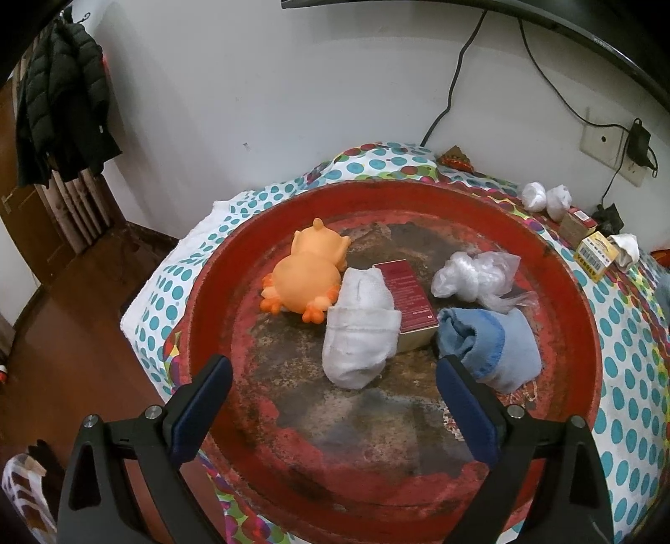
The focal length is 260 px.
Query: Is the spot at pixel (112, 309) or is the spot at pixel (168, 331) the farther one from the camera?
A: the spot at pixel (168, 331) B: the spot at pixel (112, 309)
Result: B
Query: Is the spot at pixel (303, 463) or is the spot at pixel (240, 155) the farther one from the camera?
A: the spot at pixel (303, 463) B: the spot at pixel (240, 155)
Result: B
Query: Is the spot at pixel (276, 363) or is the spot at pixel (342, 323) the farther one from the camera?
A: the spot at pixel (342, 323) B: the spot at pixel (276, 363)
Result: B
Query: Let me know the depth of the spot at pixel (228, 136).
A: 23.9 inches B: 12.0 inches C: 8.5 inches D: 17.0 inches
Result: A
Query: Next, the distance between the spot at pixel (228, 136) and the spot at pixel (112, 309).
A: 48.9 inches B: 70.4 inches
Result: A
